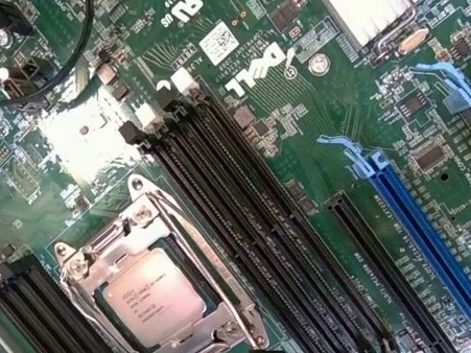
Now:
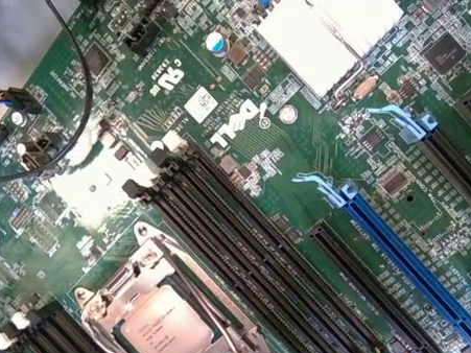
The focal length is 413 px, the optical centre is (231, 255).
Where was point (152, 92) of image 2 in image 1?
[164, 22]
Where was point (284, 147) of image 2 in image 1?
[309, 104]
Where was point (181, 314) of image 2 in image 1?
[172, 282]
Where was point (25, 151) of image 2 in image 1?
[8, 77]
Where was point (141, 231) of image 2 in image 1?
[136, 184]
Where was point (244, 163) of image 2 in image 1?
[262, 117]
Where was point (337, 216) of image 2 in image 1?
[360, 189]
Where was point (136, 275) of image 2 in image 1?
[125, 234]
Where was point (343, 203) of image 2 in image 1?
[371, 173]
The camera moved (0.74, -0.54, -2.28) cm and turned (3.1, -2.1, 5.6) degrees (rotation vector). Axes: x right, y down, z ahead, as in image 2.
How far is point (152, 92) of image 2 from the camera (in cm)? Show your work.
In image 1: (164, 22)
Lens distortion: small
Corrected for the turn = (164, 22) rotated by (-3.1, 2.1, -5.6) degrees = (161, 58)
Shift in y = 58 - 92 = -34 px
Pixels from centre = 58 - 255 = -197 px
Depth = (focal length × move down - pixels from centre × move ahead) / shift = (413 × (-0.54) - (-197) × (-2.28)) / (-34) = (-223.02 - 449.16) / (-34) = -672.18 / (-34) = 19.8 cm
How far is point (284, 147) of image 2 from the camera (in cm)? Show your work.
In image 1: (309, 104)
Lens distortion: small
Corrected for the turn = (309, 104) rotated by (-3.1, 2.1, -5.6) degrees = (309, 120)
Shift in y = 120 - 147 = -27 px
Pixels from centre = 120 - 255 = -135 px
Depth = (focal length × move down - pixels from centre × move ahead) / shift = (413 × (-0.54) - (-135) × (-2.28)) / (-27) = (-223.02 - 307.8) / (-27) = -530.82 / (-27) = 19.7 cm
